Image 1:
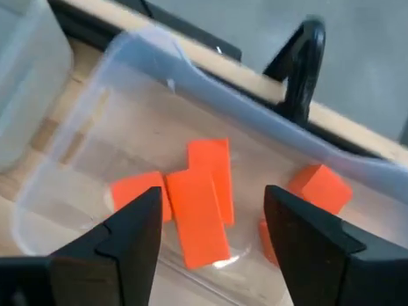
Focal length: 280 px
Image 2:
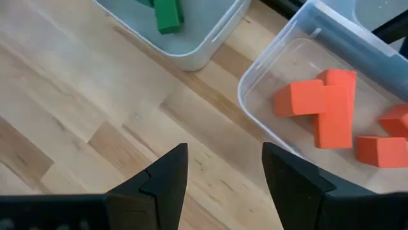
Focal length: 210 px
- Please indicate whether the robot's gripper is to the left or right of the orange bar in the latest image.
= left
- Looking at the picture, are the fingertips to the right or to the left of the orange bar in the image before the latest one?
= right
